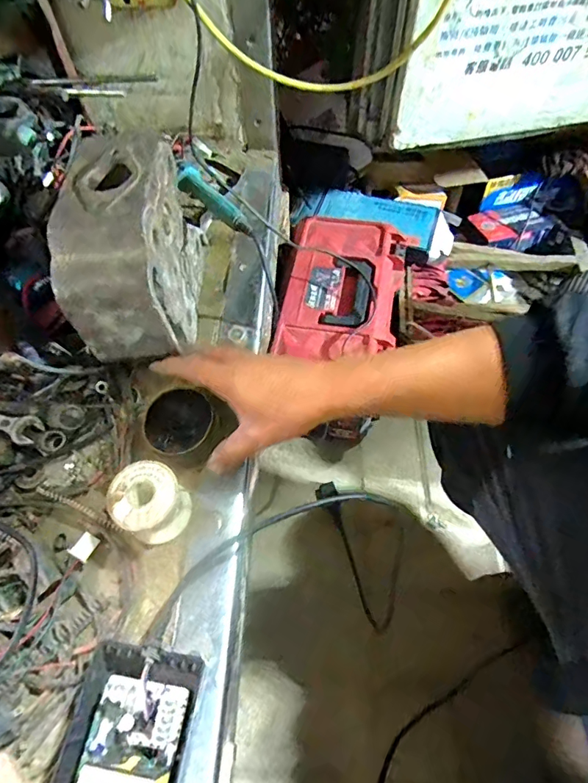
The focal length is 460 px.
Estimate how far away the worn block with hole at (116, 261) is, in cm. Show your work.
Edge pixels: (125, 131), (125, 361)
True size ~ 21.8 cm
Size in pixels = 361 - 131 = 230 px
Distance from the camera = focal length * true size / size in pixels = 460 * 21.8 / 230 = 43.6 cm
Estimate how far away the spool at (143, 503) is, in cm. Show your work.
Edge pixels: (105, 502), (192, 502)
True size ~ 7.0 cm
Size in pixels = 192 - 105 = 87 px
Distance from the camera = focal length * true size / size in pixels = 460 * 7.0 / 87 = 37.0 cm
